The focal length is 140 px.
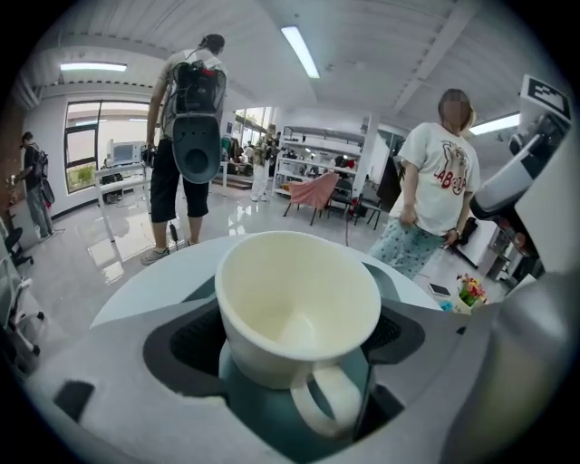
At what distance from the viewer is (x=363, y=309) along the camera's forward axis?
2.93 inches

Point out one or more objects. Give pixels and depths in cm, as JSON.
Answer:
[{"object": "cup", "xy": [298, 304], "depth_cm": 11.0}]

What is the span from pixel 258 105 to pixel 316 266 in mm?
4977

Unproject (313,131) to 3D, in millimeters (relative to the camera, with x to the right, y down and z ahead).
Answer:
(583, -2495, 2964)

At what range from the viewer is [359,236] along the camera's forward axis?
6.696 feet

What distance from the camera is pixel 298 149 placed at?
323.0cm

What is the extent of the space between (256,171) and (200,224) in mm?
1930

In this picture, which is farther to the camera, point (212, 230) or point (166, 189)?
point (212, 230)

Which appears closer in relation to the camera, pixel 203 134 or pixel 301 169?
pixel 203 134

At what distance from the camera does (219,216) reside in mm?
1896

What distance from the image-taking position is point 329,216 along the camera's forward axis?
8.965ft

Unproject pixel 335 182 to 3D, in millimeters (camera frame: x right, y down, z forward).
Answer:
(698, -743, 1959)

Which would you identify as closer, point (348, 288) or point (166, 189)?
point (348, 288)

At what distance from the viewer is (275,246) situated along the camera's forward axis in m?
0.105

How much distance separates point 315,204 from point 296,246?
6.723 feet

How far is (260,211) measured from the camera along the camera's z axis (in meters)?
2.308

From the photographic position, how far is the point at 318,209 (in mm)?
2806

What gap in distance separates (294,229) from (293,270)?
1.762 m
